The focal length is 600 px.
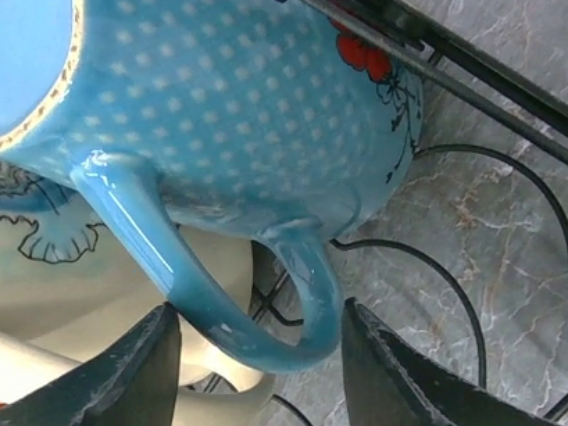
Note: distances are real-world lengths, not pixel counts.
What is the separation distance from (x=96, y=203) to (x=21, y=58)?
1.27 inches

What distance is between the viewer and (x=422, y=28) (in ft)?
0.468

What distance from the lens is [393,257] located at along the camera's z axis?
0.212 meters

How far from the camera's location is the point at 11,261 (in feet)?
0.503

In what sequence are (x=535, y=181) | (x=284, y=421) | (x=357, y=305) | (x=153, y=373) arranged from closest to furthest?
(x=153, y=373) < (x=357, y=305) < (x=535, y=181) < (x=284, y=421)

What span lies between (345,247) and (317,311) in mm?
76

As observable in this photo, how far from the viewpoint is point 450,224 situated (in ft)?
0.656

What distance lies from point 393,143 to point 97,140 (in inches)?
2.99

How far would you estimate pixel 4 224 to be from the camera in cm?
15.3

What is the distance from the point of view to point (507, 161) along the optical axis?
0.615ft

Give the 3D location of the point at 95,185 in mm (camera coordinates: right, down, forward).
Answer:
(-39, -6, 125)

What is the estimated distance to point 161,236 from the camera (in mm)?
126

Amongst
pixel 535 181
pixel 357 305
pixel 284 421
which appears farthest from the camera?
pixel 284 421

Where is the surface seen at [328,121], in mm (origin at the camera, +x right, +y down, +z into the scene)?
(10, -21, 142)

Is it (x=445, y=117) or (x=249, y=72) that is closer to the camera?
(x=249, y=72)

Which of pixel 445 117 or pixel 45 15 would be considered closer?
pixel 45 15

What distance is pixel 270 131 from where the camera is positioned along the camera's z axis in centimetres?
13.4

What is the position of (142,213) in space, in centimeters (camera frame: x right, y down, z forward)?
(-3.0, 0.0, 12.5)

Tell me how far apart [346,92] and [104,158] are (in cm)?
5.8

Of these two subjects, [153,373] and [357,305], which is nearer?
[153,373]

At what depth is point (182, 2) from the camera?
0.119 meters

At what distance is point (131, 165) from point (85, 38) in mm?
27
